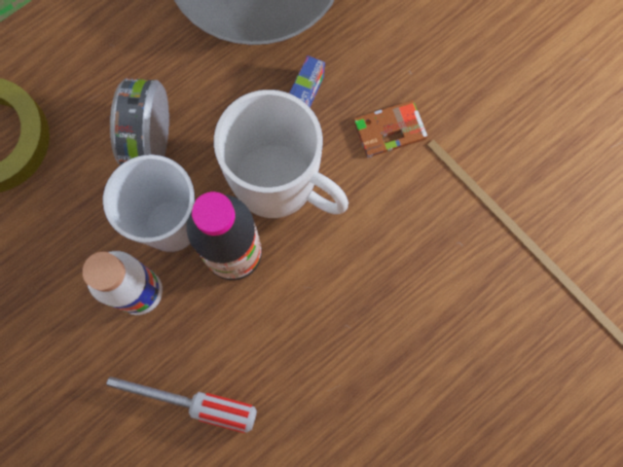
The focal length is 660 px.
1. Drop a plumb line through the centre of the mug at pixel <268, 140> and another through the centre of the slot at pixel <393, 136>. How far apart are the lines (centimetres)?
12.8 cm
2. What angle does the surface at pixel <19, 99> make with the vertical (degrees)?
90 deg
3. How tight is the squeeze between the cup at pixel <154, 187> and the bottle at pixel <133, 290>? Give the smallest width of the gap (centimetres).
1.3 cm
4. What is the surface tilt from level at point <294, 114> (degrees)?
89 deg
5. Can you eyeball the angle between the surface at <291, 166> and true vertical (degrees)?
90 deg
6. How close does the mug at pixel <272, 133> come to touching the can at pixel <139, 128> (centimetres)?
6.5 cm
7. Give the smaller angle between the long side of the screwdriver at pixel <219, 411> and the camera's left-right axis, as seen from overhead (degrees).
15 deg
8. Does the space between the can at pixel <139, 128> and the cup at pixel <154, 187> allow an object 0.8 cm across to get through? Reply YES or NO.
YES
